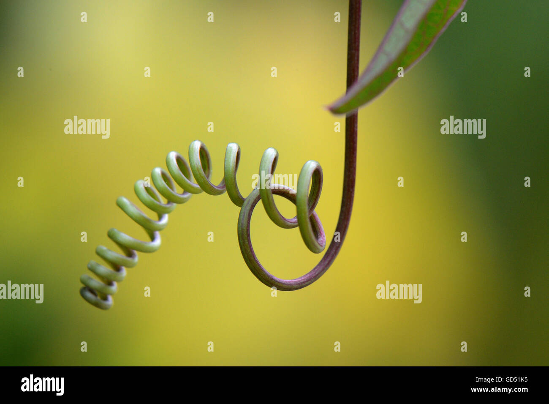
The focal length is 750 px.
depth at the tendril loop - 10.7 centimetres
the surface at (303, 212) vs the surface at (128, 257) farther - The surface at (128, 257)
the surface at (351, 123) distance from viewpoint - 9.1 centimetres
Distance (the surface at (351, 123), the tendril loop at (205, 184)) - 2.6 centimetres
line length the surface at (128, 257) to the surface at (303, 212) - 3.8 centimetres
